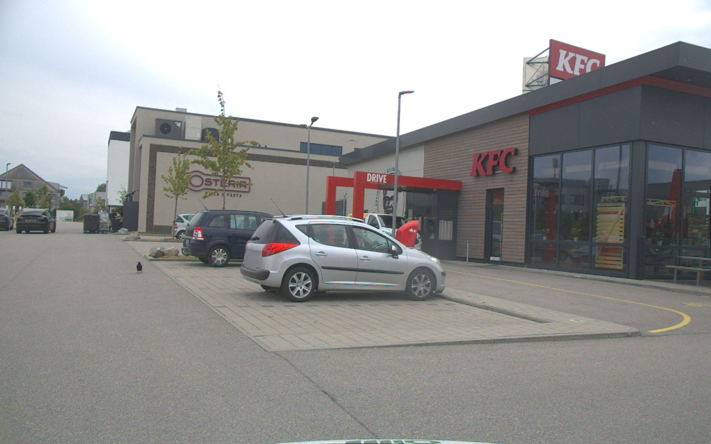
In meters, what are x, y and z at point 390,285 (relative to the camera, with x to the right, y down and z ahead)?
(0.56, 1.22, 11.45)

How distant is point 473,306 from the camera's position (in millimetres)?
11136

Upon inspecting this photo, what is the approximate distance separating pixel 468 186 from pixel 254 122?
96.4 feet

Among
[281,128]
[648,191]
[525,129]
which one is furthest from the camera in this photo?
[281,128]

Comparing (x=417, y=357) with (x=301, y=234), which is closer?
(x=417, y=357)

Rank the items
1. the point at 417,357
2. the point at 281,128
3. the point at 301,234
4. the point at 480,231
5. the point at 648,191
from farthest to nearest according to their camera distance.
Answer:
the point at 281,128 → the point at 480,231 → the point at 648,191 → the point at 301,234 → the point at 417,357

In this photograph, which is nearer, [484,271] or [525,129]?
[484,271]

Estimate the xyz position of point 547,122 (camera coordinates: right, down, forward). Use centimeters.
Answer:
(685, -337, 2203)

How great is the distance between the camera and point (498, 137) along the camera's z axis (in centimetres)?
2467

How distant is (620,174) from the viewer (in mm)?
25802

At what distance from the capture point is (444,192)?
26715 mm

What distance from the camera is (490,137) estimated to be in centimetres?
2517

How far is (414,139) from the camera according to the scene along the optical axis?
3066 cm

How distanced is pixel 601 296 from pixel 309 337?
354 inches

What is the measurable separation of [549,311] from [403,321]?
290 centimetres

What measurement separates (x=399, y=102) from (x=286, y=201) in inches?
1126

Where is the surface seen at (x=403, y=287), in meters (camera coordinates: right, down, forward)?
(0.81, 1.28, 11.58)

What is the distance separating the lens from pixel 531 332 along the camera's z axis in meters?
8.21

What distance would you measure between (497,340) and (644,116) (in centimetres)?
1345

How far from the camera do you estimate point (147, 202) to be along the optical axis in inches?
1745

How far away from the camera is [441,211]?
28506 millimetres

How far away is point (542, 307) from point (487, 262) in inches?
566

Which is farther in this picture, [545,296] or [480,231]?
[480,231]
